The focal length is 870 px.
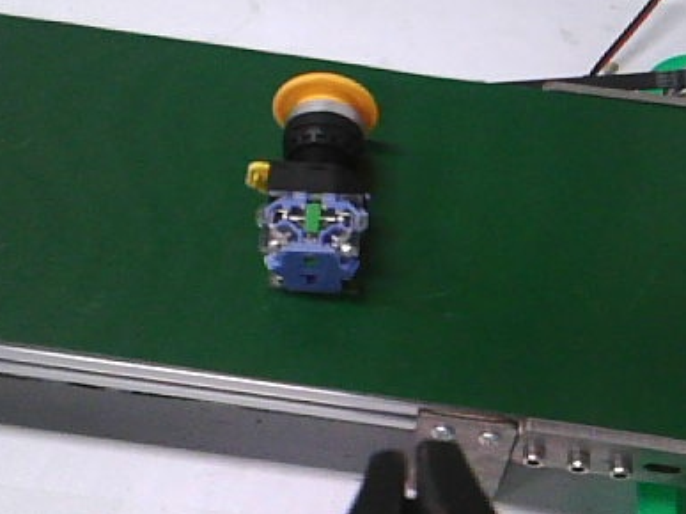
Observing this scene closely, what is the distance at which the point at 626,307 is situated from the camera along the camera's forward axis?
0.986 ft

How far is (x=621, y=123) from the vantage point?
1.137 ft

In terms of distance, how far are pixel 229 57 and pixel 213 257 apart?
96 millimetres

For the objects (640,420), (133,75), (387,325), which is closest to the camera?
(640,420)

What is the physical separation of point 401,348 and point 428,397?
0.065 ft

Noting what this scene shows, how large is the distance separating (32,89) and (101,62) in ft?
0.092

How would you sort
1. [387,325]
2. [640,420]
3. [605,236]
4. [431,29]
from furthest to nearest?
[431,29], [605,236], [387,325], [640,420]

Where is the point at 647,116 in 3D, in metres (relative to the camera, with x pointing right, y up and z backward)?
(0.124, 0.057, -0.349)

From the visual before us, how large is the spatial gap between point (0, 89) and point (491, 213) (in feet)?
0.635

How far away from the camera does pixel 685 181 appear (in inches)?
13.02

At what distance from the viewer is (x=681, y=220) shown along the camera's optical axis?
32.1 cm

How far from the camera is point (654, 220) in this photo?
0.321m

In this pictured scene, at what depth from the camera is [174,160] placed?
333mm

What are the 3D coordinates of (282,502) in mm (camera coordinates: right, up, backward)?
(-23, -93, -333)

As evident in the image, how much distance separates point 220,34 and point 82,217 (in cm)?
18.1

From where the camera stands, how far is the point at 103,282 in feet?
0.996

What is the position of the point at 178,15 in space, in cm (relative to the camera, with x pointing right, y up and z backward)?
(-8.6, 12.7, -47.2)

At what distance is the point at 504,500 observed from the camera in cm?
33.3

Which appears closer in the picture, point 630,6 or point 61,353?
point 61,353

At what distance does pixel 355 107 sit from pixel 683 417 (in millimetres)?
154

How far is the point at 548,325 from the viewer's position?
0.296m

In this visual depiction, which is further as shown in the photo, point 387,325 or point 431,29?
point 431,29

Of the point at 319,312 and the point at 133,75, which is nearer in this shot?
the point at 319,312
